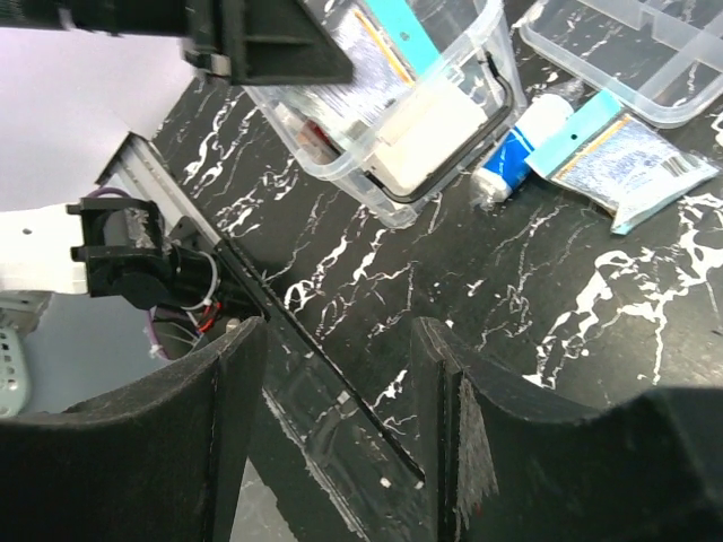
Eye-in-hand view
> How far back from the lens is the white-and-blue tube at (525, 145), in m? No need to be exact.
Somewhere near 0.33 meters.
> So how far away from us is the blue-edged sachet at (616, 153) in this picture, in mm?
About 304 millimeters from the camera.
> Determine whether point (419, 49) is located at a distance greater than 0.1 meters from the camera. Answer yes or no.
Yes
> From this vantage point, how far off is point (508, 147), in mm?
Point (508, 147) sits about 330 millimeters away.
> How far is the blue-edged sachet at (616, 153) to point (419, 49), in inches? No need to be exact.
approx 6 inches
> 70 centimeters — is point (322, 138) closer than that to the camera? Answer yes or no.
Yes
